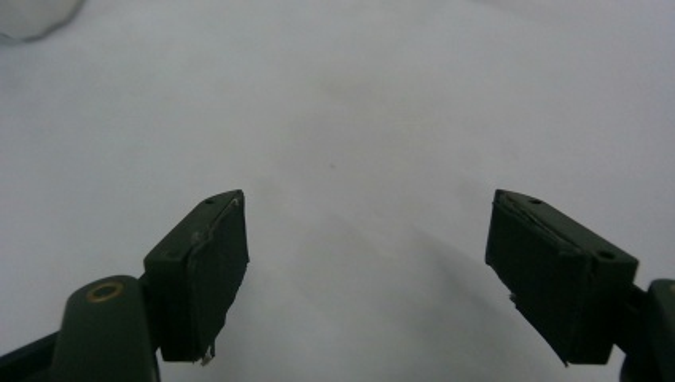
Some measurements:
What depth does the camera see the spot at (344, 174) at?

Close to 13.7 cm.

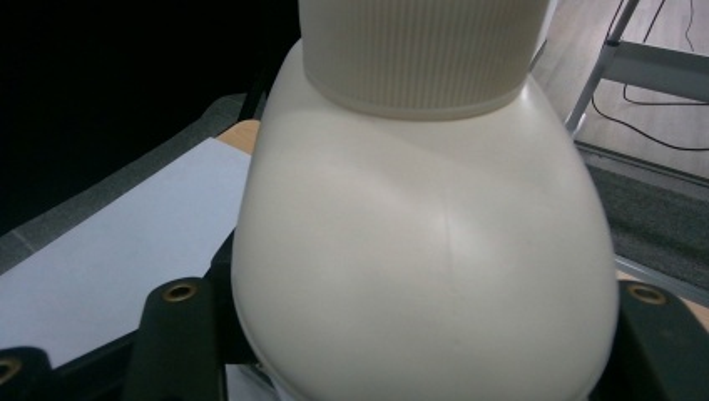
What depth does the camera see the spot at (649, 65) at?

Close to 126.5 cm.

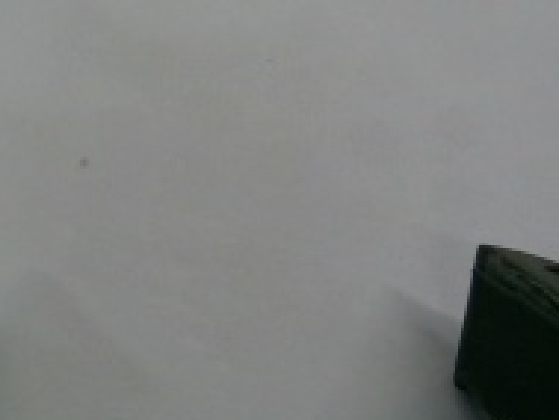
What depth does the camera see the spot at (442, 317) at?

Close to 11.4 cm.

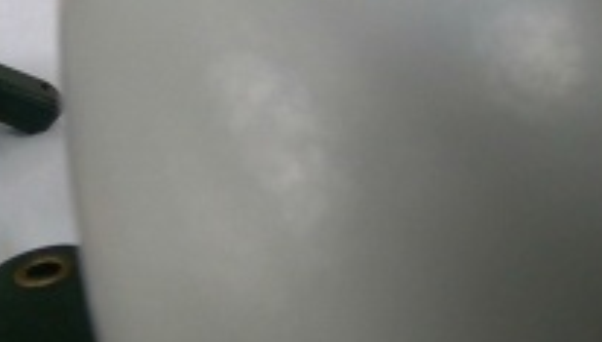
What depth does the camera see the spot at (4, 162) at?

Close to 26.5 cm.

